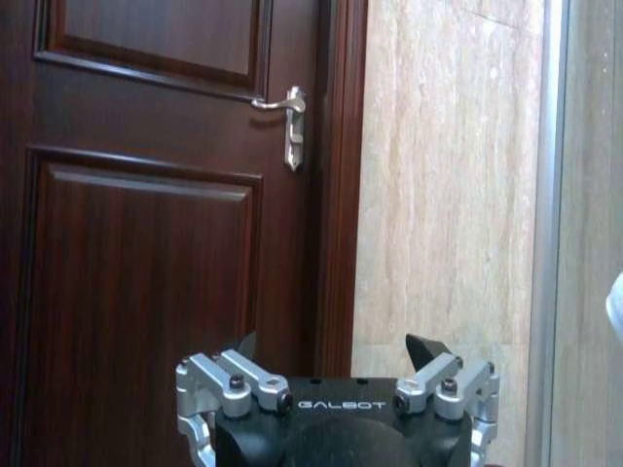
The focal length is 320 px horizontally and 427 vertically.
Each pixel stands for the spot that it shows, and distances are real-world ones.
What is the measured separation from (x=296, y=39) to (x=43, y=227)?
1.882 ft

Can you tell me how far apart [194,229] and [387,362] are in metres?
0.454

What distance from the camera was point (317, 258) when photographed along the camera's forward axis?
2.136ft

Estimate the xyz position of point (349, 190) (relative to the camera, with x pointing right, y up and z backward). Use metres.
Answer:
(0.063, 0.070, -0.630)

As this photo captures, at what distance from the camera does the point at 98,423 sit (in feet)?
2.001

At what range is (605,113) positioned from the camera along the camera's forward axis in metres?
0.836

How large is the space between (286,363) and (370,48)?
54.0 cm

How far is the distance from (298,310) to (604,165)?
854mm

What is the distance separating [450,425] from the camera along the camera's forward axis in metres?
0.122

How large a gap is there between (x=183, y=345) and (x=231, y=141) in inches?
13.18

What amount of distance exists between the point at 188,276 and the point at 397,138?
490 millimetres

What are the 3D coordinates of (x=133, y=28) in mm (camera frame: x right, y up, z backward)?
(-366, 309, -623)

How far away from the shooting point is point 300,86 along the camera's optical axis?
28.03 inches

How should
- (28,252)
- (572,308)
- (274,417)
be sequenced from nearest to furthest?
1. (274,417)
2. (28,252)
3. (572,308)

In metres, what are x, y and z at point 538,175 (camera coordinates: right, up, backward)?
(0.538, 0.112, -0.774)

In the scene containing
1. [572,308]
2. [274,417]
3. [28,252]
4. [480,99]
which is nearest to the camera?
[274,417]

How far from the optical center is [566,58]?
0.755m

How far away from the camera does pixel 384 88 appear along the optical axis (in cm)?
67.0

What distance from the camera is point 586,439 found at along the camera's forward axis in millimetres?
808

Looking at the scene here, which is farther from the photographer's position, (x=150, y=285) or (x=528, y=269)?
(x=528, y=269)

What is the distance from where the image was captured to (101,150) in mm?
607

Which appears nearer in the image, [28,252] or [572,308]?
[28,252]

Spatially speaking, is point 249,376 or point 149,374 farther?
point 149,374
